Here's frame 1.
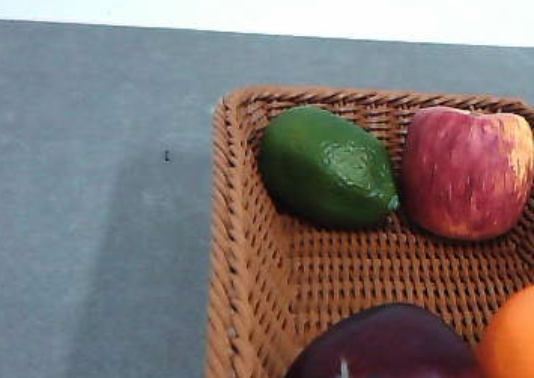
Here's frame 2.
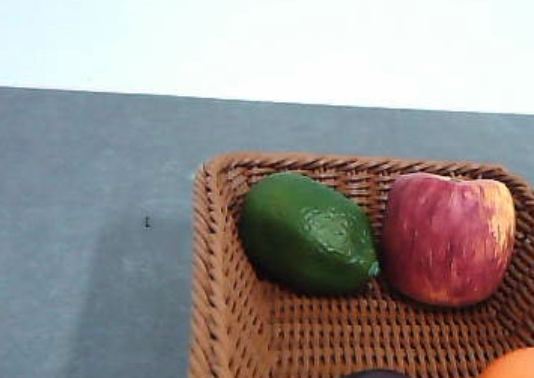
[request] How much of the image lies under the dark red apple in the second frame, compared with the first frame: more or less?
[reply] less
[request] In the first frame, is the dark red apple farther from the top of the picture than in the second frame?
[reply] no
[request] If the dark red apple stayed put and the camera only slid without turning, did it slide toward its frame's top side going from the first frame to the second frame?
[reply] yes
